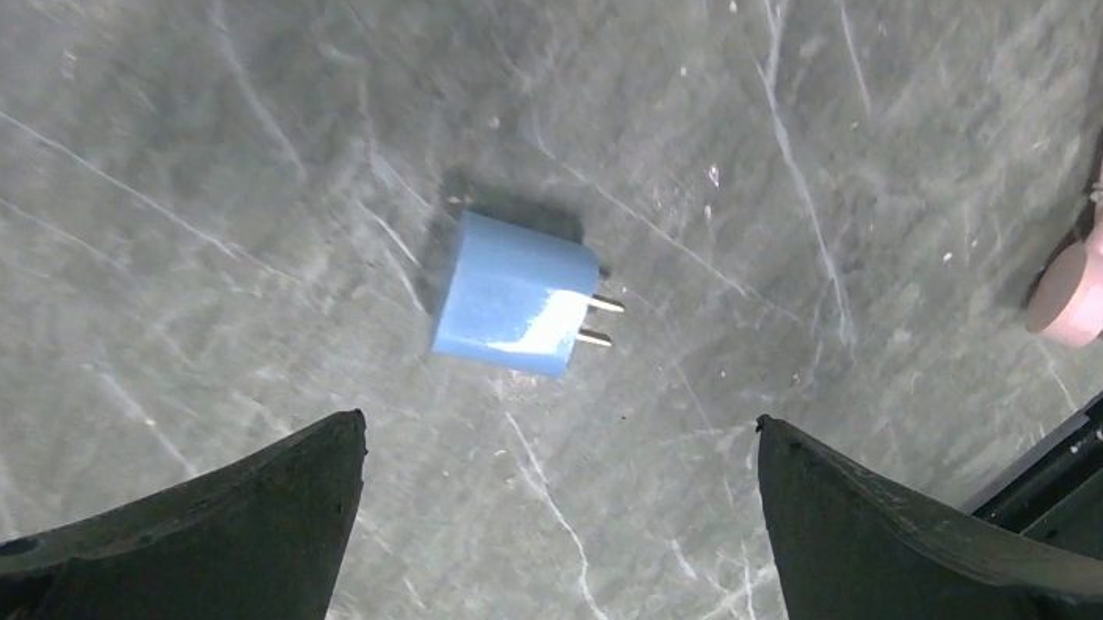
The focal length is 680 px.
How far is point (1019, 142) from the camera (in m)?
0.238
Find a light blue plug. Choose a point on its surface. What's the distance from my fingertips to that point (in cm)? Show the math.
Where the fingertips would meet: at (558, 427), depth: about 14.9 cm
Light blue plug: at (521, 288), depth: about 19.8 cm
Forward = object depth - fingertip depth = 19.8 - 14.9 = 4.9 cm
Right of the fingertips: about -1.3 cm
Down from the fingertips: about -3.5 cm
Total distance = sqrt(forward^2 + right^2 + down^2) = sqrt(4.9^2 + (-1.3)^2 + (-3.5)^2) = 6.2 cm
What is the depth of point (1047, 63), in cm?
22.6
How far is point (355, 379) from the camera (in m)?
0.232
